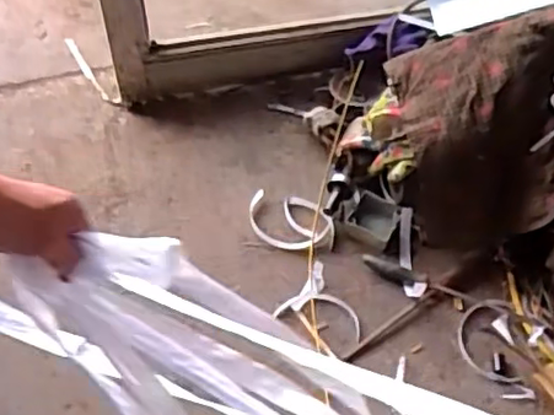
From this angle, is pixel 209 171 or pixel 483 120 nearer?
pixel 483 120

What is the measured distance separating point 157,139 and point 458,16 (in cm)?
54.1

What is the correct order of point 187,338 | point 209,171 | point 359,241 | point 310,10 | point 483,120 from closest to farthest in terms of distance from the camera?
point 187,338 → point 483,120 → point 359,241 → point 209,171 → point 310,10

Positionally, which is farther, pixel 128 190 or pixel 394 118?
pixel 128 190

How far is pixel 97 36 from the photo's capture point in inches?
55.29

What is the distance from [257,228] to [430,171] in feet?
0.92

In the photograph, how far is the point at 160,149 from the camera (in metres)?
1.27

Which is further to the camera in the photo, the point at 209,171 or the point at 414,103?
the point at 209,171

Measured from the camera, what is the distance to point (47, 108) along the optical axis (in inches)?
51.63

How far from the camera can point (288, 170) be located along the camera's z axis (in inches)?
47.96

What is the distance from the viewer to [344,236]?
1.13m

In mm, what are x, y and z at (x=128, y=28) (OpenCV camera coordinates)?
(-230, -277, 1169)

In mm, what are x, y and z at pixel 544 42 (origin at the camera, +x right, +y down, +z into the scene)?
(356, -220, 965)

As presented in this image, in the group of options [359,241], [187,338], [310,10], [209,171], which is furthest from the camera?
[310,10]

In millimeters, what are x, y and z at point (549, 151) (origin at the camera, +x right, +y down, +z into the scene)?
(363, -75, 964)

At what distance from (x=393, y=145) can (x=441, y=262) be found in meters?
0.20

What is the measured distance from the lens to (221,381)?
0.66m

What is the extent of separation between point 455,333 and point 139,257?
552 millimetres

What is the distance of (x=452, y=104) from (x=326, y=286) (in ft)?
1.03

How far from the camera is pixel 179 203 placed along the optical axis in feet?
3.90

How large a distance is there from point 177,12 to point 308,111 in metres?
0.34

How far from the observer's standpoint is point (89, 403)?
0.97 meters

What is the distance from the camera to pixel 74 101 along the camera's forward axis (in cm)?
130.7
